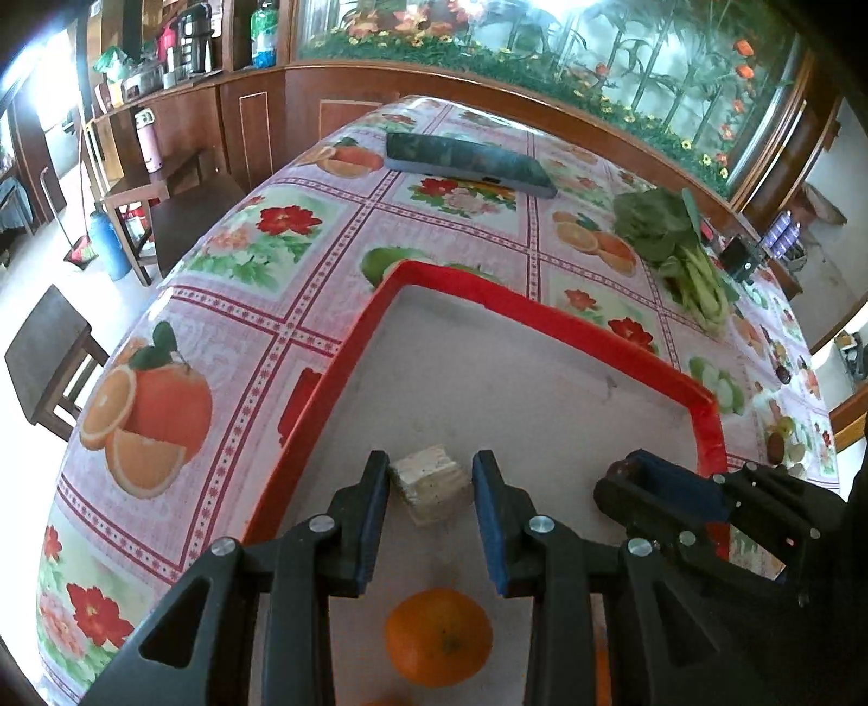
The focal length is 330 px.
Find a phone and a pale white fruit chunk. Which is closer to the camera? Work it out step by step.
Phone: pixel (435, 155), depth ~ 25.1 cm
Pale white fruit chunk: pixel (432, 484), depth ~ 10.4 cm
Depths: 10.4 < 25.1
Answer: pale white fruit chunk
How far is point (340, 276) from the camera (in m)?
0.171
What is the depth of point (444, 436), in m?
0.137
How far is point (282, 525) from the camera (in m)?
0.100
